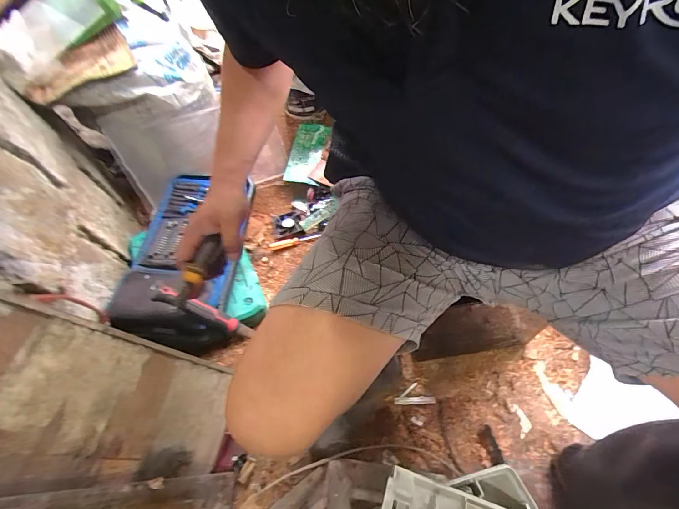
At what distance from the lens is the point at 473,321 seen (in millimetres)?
804

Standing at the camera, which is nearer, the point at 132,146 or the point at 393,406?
the point at 393,406

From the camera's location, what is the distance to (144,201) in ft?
3.284

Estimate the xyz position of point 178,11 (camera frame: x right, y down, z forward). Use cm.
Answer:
(-71.6, -108.1, 154.5)

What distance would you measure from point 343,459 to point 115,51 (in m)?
1.028

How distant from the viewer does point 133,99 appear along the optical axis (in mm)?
845

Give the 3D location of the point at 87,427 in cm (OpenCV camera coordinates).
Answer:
(-34.2, 23.5, 47.2)

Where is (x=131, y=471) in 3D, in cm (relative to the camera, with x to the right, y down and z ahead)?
(-31.6, 33.2, 53.0)

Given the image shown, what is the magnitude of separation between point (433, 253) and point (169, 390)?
0.494 m

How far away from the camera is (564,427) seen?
683 mm

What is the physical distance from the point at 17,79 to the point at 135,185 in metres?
0.320

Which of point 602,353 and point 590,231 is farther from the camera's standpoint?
point 602,353

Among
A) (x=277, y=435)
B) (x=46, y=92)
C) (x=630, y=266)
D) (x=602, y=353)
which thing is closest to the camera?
(x=277, y=435)

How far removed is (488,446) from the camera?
0.667 meters

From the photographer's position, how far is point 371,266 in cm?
35.5

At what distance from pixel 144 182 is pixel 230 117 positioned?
72.9cm

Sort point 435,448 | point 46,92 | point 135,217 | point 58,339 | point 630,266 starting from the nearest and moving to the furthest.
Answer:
point 630,266
point 58,339
point 435,448
point 46,92
point 135,217

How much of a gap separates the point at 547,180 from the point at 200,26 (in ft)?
6.024

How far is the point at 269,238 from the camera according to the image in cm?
95.7

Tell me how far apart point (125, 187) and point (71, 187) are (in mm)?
397

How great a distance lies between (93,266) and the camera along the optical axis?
731mm

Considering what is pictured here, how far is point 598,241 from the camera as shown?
0.313 meters

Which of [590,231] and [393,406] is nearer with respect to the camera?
[590,231]
